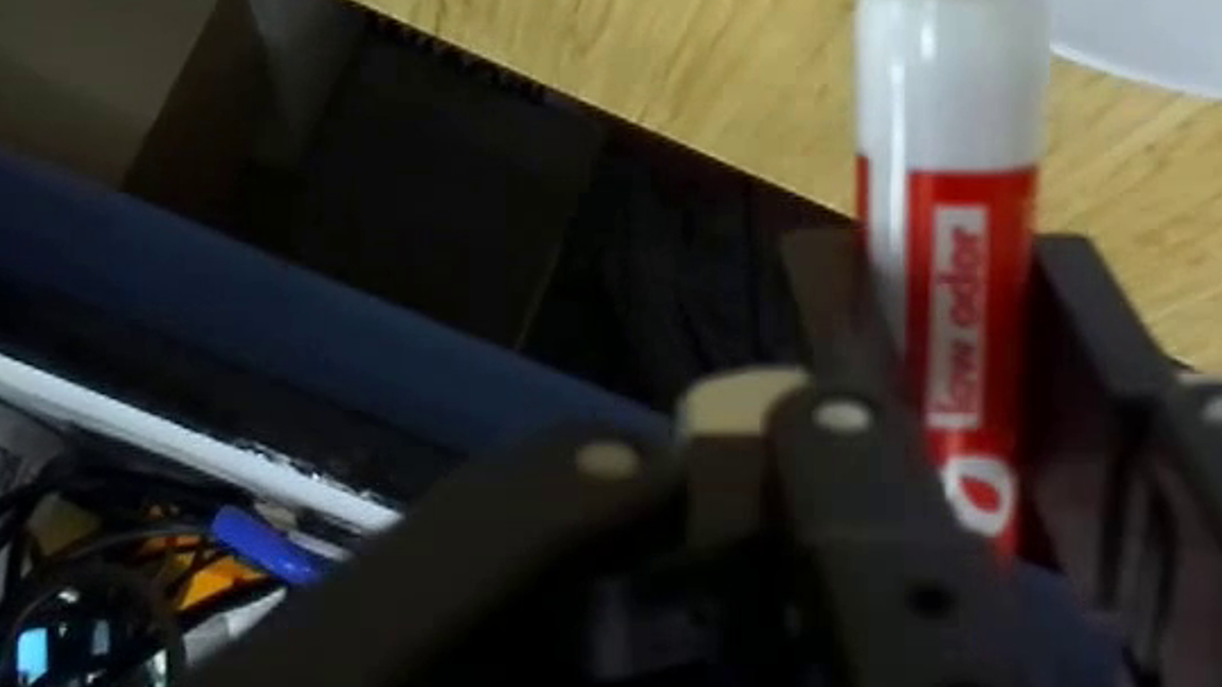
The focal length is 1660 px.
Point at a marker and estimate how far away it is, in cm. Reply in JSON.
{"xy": [948, 32], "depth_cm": 14.9}
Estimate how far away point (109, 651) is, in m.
0.862
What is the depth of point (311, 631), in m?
0.101
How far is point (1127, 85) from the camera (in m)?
0.382
